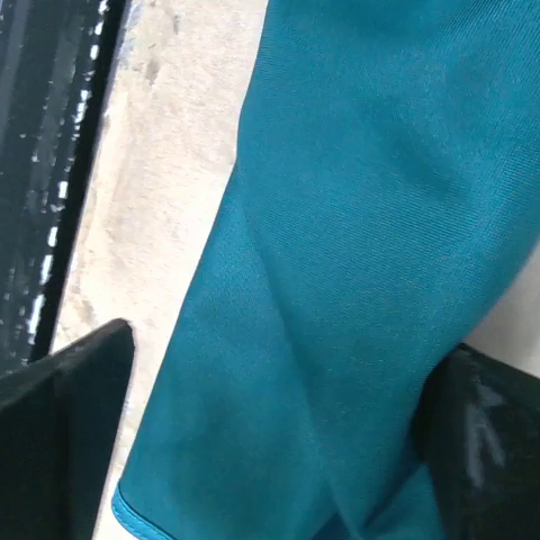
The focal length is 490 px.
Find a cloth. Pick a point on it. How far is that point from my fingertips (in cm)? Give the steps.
Where the fingertips would meet: pixel (268, 328), depth ≈ 15.0 cm
Cloth: pixel (421, 98), depth ≈ 11.8 cm
Forward = object depth - fingertip depth = 11.8 - 15.0 = -3.2 cm
Right of the fingertips ≈ 3.8 cm
Down from the fingertips ≈ -5.9 cm
Straight-line distance = sqrt(forward^2 + right^2 + down^2) = sqrt((-3.2)^2 + 3.8^2 + (-5.9)^2) = 7.7 cm
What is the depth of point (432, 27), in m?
0.12
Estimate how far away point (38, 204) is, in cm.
21.2
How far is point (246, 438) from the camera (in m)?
0.15
